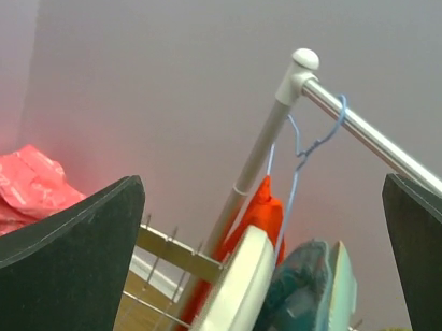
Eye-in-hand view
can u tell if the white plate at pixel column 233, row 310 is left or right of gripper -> left
